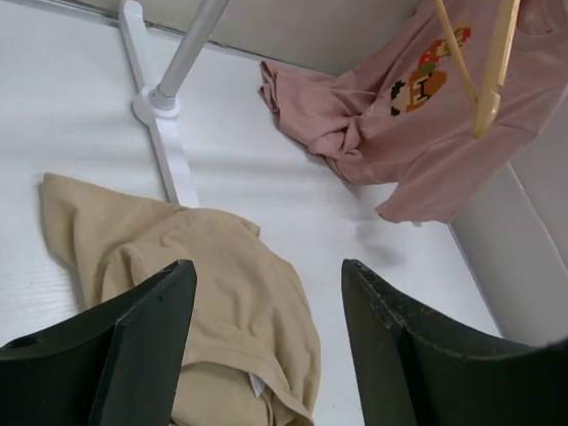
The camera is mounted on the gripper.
the spot at pixel <191, 365> distance from viewpoint: 36 centimetres.
camera depth of the spot at pixel <550, 287>: 75 centimetres.
camera depth of the spot at pixel <21, 175>: 41 centimetres.
